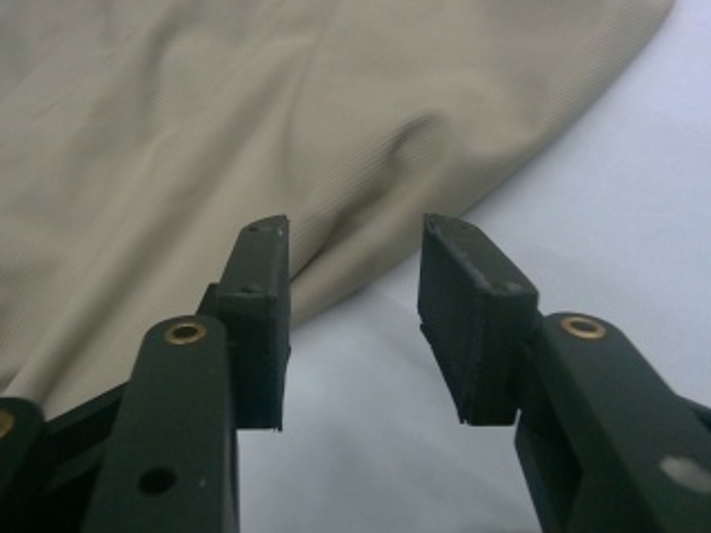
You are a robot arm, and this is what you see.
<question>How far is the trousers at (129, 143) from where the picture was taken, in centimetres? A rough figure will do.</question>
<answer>17 centimetres.</answer>
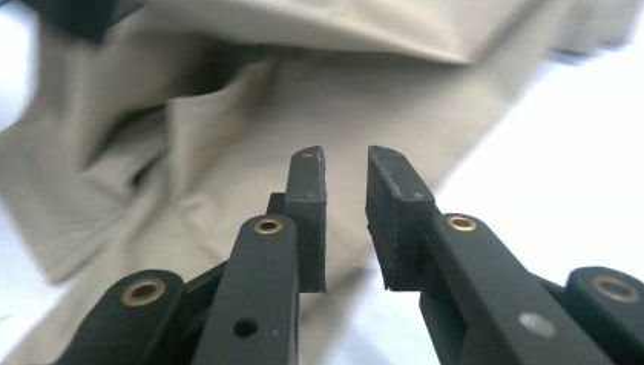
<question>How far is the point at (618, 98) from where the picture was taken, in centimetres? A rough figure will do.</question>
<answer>17 centimetres.</answer>
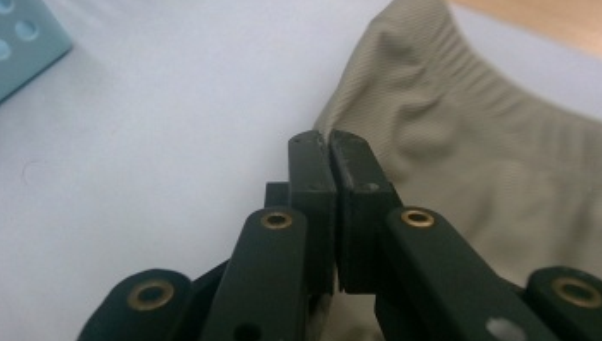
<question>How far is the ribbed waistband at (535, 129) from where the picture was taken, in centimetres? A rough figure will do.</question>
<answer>15 centimetres.</answer>
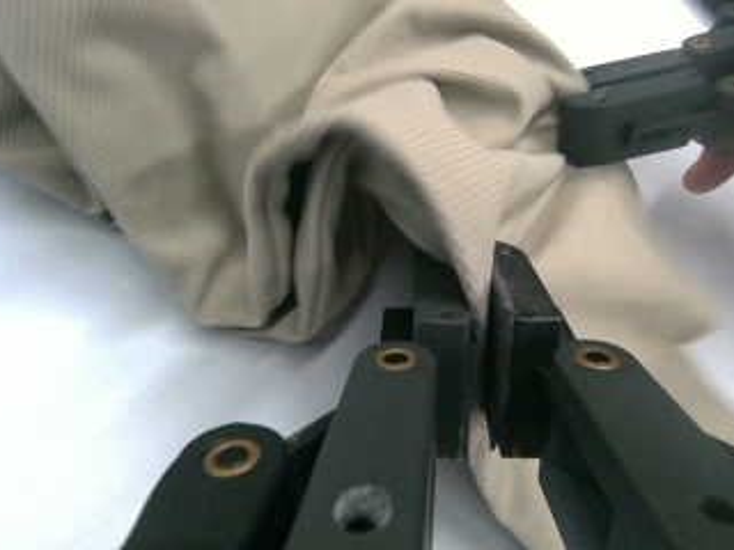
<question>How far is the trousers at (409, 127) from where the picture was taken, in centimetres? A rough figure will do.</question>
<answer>9 centimetres.</answer>
